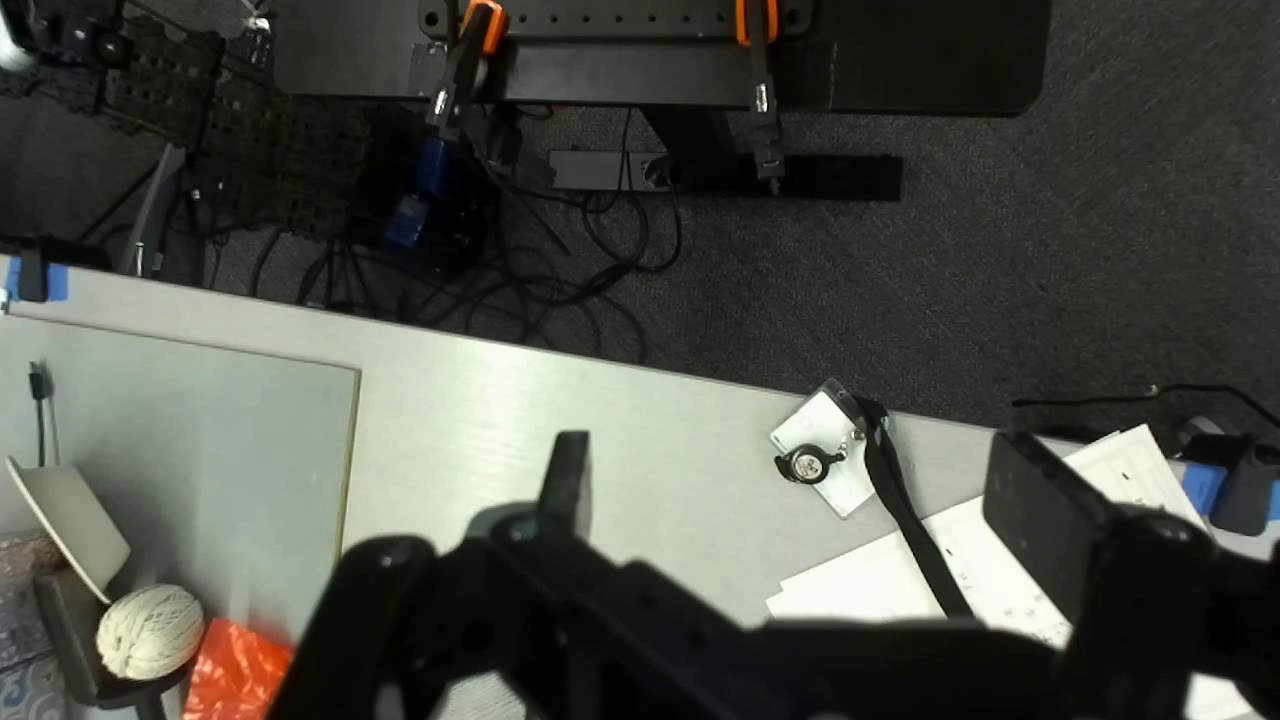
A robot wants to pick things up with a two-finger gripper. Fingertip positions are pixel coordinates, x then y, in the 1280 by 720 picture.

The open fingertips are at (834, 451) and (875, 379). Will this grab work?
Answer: No

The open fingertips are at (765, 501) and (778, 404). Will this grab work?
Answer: No

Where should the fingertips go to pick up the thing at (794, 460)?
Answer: [[801, 493], [815, 428]]

